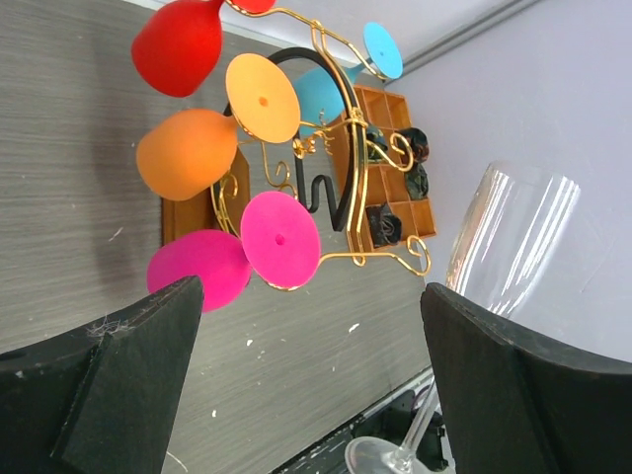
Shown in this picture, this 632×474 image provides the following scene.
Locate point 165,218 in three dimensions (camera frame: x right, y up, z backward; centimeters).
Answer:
(-20.2, 2.7, -51.7)

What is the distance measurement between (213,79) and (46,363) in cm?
62.9

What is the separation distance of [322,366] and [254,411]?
149 millimetres

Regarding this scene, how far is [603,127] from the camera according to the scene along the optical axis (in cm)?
70.7

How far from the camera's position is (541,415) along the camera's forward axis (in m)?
0.069

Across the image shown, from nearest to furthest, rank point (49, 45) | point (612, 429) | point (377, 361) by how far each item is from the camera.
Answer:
point (612, 429) < point (49, 45) < point (377, 361)

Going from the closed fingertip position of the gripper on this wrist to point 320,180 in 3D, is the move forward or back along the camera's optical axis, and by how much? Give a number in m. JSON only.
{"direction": "forward", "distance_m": 0.255}

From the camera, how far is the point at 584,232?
2.457 feet

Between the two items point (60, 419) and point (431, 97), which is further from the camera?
point (431, 97)

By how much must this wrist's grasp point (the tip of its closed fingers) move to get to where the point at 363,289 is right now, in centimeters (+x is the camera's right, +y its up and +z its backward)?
(9.8, -8.5, -63.0)

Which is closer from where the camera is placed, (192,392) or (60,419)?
(60,419)

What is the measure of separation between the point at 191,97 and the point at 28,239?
299 mm

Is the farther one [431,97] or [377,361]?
[431,97]

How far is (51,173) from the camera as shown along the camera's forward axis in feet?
1.447

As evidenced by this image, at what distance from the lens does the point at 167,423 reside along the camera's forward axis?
11.3 centimetres

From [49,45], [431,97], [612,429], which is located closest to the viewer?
[612,429]

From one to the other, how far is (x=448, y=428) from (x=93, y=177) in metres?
0.492

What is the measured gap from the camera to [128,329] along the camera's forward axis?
0.293ft

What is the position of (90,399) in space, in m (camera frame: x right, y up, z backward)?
(-0.044, -0.031, -0.074)

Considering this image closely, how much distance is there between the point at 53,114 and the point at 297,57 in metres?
0.295

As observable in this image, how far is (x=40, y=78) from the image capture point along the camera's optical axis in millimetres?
449

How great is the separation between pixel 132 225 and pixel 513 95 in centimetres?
77.7

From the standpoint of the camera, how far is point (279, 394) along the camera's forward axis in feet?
1.975

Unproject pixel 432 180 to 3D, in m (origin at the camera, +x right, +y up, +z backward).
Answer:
(0.287, 0.146, -0.960)

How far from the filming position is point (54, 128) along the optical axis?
450 millimetres

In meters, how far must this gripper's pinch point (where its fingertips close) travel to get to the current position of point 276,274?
0.135

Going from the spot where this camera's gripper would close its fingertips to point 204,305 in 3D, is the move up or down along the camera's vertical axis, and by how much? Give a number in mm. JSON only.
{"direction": "down", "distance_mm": 42}
